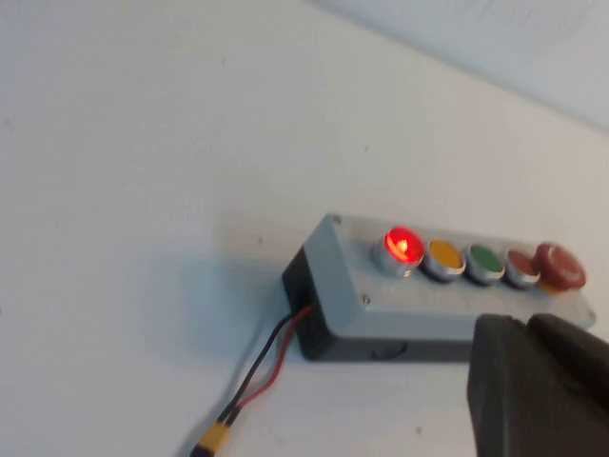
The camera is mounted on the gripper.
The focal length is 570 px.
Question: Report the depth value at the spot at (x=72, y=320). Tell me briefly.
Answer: Looks like 30.6 centimeters.

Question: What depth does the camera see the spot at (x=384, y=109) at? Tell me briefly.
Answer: About 62.6 centimeters.

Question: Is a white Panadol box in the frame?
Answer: No.

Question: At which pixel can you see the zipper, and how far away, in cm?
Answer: I don't see any zipper in this image.

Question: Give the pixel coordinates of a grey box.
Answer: (x=408, y=322)

